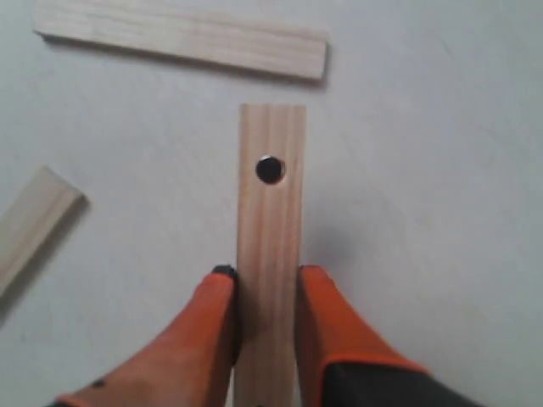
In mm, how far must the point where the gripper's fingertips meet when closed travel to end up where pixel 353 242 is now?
65

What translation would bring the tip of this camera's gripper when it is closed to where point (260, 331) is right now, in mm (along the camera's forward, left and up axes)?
(-37, 2, 3)

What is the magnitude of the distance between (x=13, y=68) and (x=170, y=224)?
0.09m

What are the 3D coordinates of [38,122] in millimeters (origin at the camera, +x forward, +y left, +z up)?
(166, 91, 25)

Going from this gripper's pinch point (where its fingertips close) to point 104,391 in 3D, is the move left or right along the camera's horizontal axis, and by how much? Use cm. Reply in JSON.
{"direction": "left", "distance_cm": 2.1}

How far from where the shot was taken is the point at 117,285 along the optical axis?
0.17m

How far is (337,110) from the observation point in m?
0.17

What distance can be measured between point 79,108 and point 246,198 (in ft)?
0.34

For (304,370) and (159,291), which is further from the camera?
(159,291)

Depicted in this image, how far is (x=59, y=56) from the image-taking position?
165 millimetres

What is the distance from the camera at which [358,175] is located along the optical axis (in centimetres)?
17.3

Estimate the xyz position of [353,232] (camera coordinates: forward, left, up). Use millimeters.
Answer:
(174, -34, -19)

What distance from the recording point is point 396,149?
17.3 centimetres

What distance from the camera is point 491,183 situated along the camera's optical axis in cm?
17.6

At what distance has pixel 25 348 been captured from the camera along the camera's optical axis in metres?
0.17

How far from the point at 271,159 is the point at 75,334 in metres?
0.13

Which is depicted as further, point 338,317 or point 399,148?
point 399,148

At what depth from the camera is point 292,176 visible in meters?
0.10

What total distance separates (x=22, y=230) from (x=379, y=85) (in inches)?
6.01

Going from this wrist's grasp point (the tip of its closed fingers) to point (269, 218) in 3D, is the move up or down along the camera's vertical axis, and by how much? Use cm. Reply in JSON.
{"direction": "up", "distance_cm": 2.4}

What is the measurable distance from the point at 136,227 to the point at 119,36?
0.07 m

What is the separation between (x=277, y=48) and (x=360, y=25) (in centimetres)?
3.6

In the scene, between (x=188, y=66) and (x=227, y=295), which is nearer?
(x=227, y=295)

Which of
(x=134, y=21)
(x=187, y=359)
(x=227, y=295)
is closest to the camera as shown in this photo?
(x=187, y=359)

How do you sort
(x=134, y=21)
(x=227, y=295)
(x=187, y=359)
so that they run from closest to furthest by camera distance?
1. (x=187, y=359)
2. (x=227, y=295)
3. (x=134, y=21)

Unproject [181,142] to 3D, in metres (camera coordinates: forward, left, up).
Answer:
(0.169, 0.036, 0.018)

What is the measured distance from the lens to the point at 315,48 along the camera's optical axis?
16.3 centimetres
